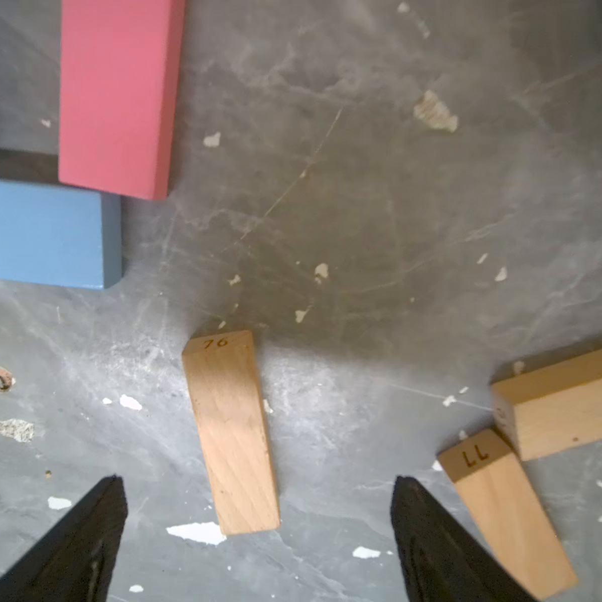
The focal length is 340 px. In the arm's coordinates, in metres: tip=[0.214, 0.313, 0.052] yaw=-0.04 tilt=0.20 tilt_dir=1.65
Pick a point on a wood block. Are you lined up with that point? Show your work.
Wood block: pixel (219, 356)
Where the gripper would land: (255, 429)
Offset right in the picture ~ -0.012 m
Offset up in the picture ~ 0.027 m
Picture right, in the arm's axes = (cos(yaw), sin(yaw)) = (cos(-0.04), sin(-0.04)) = (0.999, -0.040)
Picture up, in the arm's axes = (-sin(yaw), cos(yaw)) = (0.040, 0.999)
Move = offset right * picture right + offset up * picture up = -0.012 * (0.999, -0.040) + 0.027 * (0.040, 0.999) = (-0.011, 0.027) m
New position = tip + move = (0.214, 0.313) + (-0.011, 0.027) = (0.203, 0.340) m
Length of the move = sqrt((-0.011)**2 + 0.027**2) = 0.029 m
Lined up (within 0.02 m)? 0.029 >= 0.02, so no
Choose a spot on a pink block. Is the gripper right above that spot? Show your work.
Pink block: pixel (119, 36)
Where the gripper would land: (255, 429)
Offset right in the picture ~ -0.039 m
Offset up in the picture ~ 0.115 m
Picture right, in the arm's axes = (cos(yaw), sin(yaw)) = (cos(-0.04), sin(-0.04)) = (0.999, -0.040)
Picture up, in the arm's axes = (-sin(yaw), cos(yaw)) = (0.040, 0.999)
Move = offset right * picture right + offset up * picture up = -0.039 * (0.999, -0.040) + 0.115 * (0.040, 0.999) = (-0.034, 0.116) m
New position = tip + move = (0.214, 0.313) + (-0.034, 0.116) = (0.180, 0.429) m
Length of the move = sqrt((-0.034)**2 + 0.116**2) = 0.121 m
Lined up (within 0.02 m)? 0.121 >= 0.02, so no
